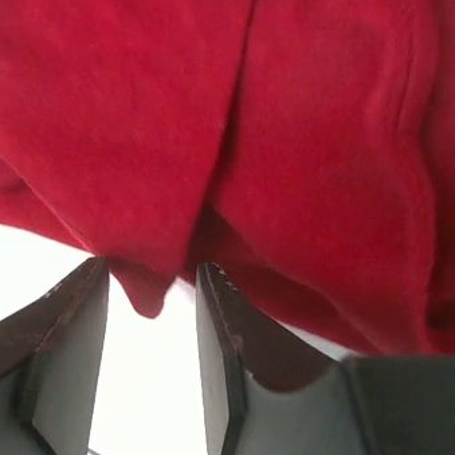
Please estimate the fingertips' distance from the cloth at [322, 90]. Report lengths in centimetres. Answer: 6.8
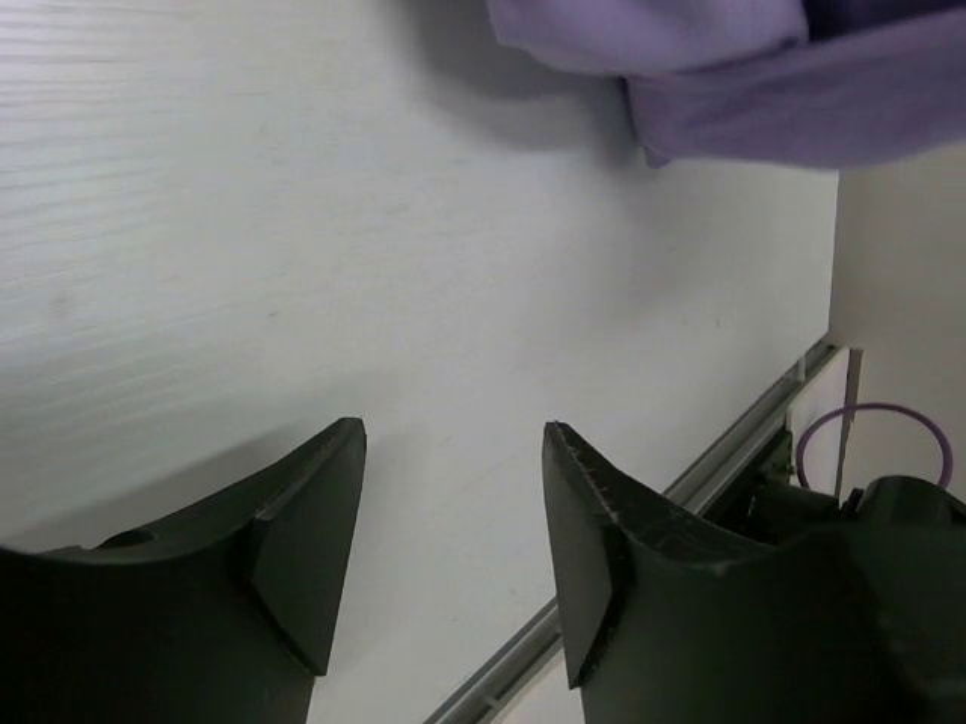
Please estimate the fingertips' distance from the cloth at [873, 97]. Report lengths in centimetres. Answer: 17.9
